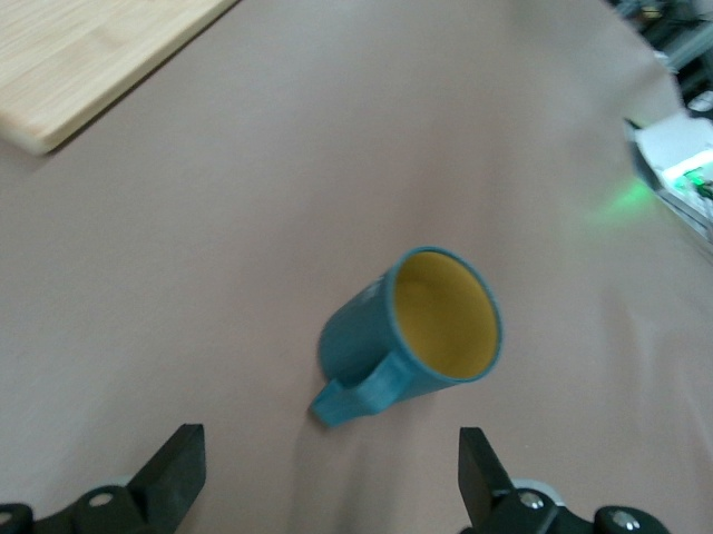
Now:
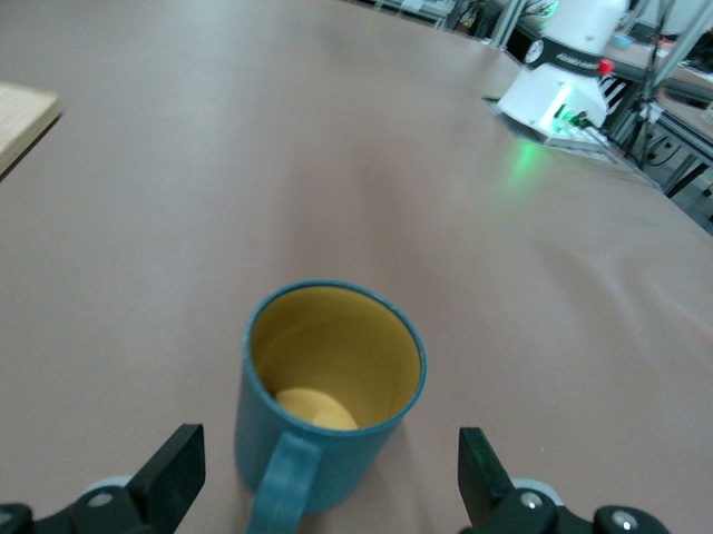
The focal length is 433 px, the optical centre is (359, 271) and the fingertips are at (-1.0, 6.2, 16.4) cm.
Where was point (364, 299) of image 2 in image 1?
[474, 282]
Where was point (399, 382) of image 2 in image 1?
[463, 354]
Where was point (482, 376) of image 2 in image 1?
[508, 372]
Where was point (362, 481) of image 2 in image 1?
[396, 407]
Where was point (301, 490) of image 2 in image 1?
[390, 398]
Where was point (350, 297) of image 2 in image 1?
[464, 274]
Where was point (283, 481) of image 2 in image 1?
[382, 386]
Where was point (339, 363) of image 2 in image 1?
[422, 314]
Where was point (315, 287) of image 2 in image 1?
[445, 256]
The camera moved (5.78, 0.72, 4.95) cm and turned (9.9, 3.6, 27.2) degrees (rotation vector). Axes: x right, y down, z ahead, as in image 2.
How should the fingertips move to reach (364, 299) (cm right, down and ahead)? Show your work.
Same point in image 1: (474, 282)
Lens distortion: small
Without the rotation = (474, 282) rotated by (-9.9, -3.6, -27.2) degrees = (457, 307)
Shift in x = 457 - 364 = 93 px
Pixels from centre = 457 - 359 = 98 px
Depth = (focal length × move right - pixels from centre × move ahead) / shift = (433 × 5.78 - 98 × 4.95) / 93 = (2502.74 - 485.1) / 93 = 2017.64 / 93 = 21.7 cm
Right of the camera = (x - centre x) × depth / focal length = (364 - 359) × 21.7 / 433 = 0.3 cm
Down from the camera = (y - centre y) × depth / focal length = (299 - 271) × 21.7 / 433 = 1.4 cm
From the fingertips = (right, down, depth) - fingertips = (0.3, 1.4, 21.7) - (-1.0, 6.2, 16.4) = (1.3, -4.8, 5.3) cm
Is that point where the fingertips would close? no
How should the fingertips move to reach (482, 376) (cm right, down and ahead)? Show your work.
Same point in image 1: (508, 372)
Lens distortion: small
Without the rotation = (508, 372) rotated by (-9.9, -3.6, -27.2) degrees = (532, 372)
Shift in x = 532 - 482 = 50 px
Pixels from centre = 532 - 359 = 173 px
Depth = (focal length × move right - pixels from centre × move ahead) / shift = (433 × 5.78 - 173 × 4.95) / 50 = (2502.74 - 856.35) / 50 = 1646.39 / 50 = 32.9 cm
Right of the camera = (x - centre x) × depth / focal length = (482 - 359) × 32.9 / 433 = 9.3 cm
Down from the camera = (y - centre y) × depth / focal length = (376 - 271) × 32.9 / 433 = 8.0 cm
From the fingertips = (right, down, depth) - fingertips = (9.3, 8.0, 32.9) - (-1.0, 6.2, 16.4) = (10.3, 1.8, 16.5) cm
Is that point where the fingertips would close? no
